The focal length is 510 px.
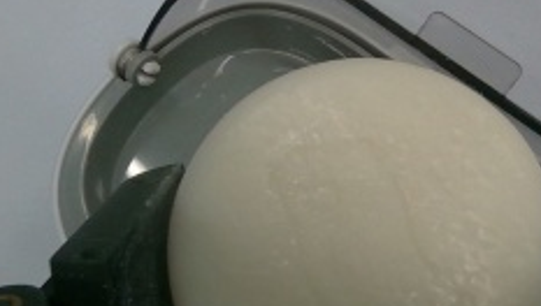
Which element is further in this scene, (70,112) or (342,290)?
(70,112)

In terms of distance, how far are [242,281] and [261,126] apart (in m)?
0.02

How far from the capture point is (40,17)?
0.19 metres

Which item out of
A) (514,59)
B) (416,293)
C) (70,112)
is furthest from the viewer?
(70,112)

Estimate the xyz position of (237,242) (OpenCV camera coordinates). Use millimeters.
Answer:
(-5, 13, 76)

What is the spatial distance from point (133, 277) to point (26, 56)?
0.457ft

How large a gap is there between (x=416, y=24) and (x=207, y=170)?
4.31 inches

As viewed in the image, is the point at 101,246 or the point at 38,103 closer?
the point at 101,246

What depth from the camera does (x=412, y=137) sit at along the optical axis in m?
0.08

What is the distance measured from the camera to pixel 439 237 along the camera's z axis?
0.07 meters

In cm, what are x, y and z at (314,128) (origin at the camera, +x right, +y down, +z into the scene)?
(0.7, -0.4, 7.8)

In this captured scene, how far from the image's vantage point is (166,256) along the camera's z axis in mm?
85

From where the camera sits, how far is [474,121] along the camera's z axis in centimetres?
7.8

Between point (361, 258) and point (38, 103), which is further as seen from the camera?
point (38, 103)

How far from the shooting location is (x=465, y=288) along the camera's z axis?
0.07 metres

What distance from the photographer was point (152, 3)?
181 millimetres

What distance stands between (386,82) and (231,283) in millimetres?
40

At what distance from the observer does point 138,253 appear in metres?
0.07

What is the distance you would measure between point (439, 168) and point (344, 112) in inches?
0.66

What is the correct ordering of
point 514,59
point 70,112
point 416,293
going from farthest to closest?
point 70,112 > point 514,59 > point 416,293

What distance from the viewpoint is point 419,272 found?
0.07 metres

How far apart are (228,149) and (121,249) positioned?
22 mm

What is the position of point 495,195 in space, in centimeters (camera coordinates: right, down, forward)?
(3.4, 0.7, 7.3)
